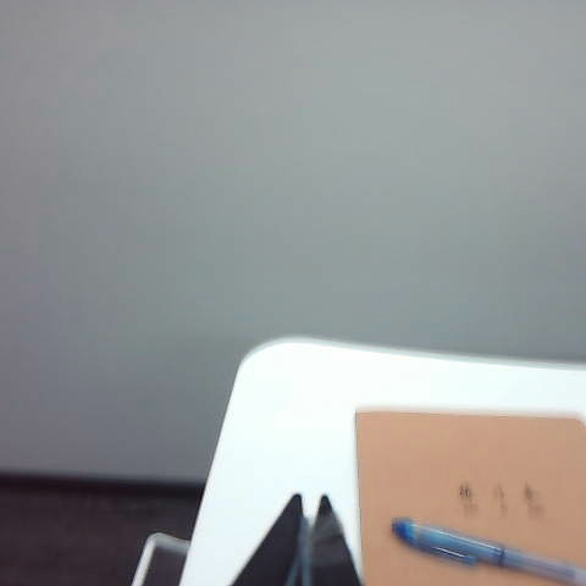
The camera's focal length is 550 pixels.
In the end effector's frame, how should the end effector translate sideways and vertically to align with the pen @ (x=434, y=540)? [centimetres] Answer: 5.1 cm to the right / 21.1 cm down
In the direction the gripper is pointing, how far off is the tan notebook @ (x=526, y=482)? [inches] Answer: Approximately 8.2 in
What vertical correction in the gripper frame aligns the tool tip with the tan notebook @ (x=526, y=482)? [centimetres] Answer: 21.8 cm down
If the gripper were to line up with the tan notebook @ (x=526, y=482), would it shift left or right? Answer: Right
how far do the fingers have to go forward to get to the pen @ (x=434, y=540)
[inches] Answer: Approximately 6.1 in
